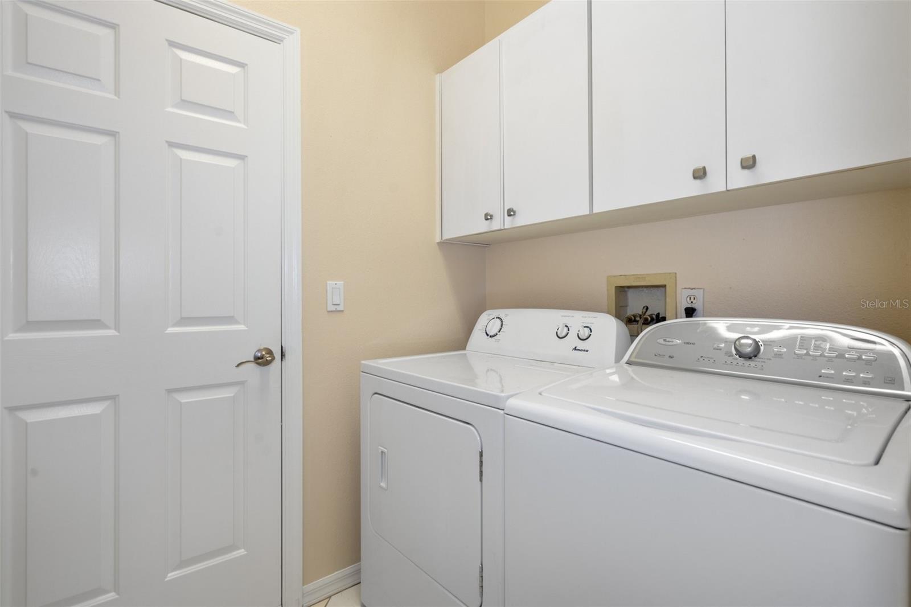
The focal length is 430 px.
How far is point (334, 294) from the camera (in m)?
1.716
